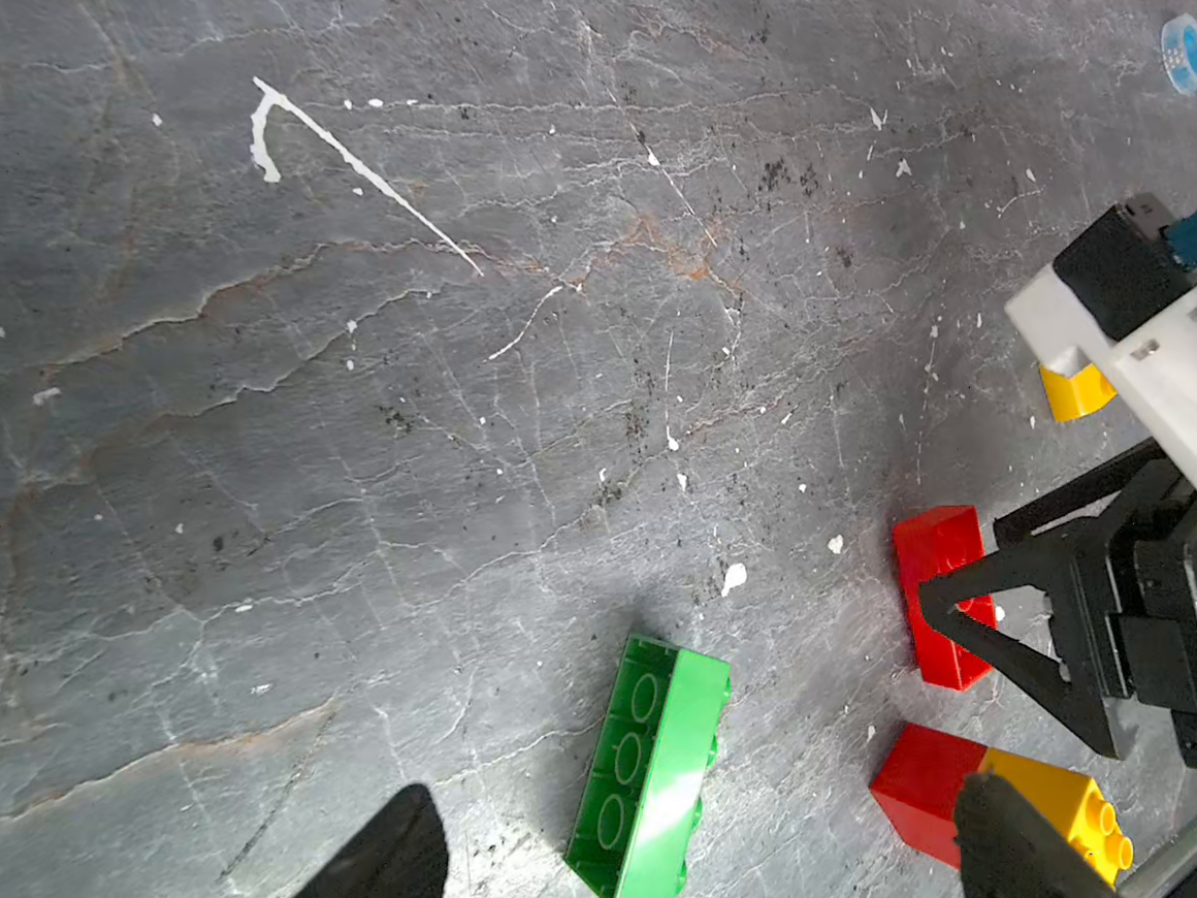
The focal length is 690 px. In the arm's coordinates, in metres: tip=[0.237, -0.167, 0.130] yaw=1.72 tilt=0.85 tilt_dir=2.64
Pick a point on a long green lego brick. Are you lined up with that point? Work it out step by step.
Long green lego brick: pixel (669, 698)
Where the gripper would land if lowered straight down: (465, 698)
Error right in the image ≈ 0.046 m
Error up in the image ≈ -0.001 m
Image right, in the arm's axes = (cos(yaw), sin(yaw)) = (cos(1.72), sin(1.72)) = (-0.149, 0.989)
Image up, in the arm's axes = (-sin(yaw), cos(yaw)) = (-0.989, -0.149)
Move = error right × image right + error up × image up = 0.046 × (-0.149, 0.989) + (-0.001) × (-0.989, -0.149) = (-0.006, 0.046) m
New position = tip + move = (0.237, -0.167) + (-0.006, 0.046) = (0.231, -0.121) m
Distance to move = √((-0.006)² + 0.046²) = 0.046 m
Lined up (within 0.02 m)? 0.046 ≥ 0.02, so no
